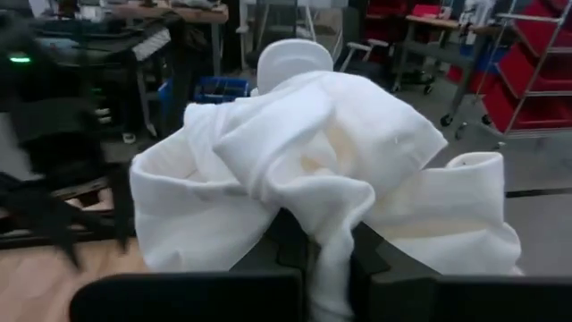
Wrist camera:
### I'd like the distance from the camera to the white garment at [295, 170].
Maybe 0.09 meters.

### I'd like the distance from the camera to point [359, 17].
Maybe 3.23 meters.

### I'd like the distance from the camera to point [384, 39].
Maybe 3.50 meters.

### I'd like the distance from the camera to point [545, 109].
Maybe 2.26 meters.

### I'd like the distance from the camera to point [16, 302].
Maybe 0.47 meters.

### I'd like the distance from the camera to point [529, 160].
Maybe 2.50 meters.

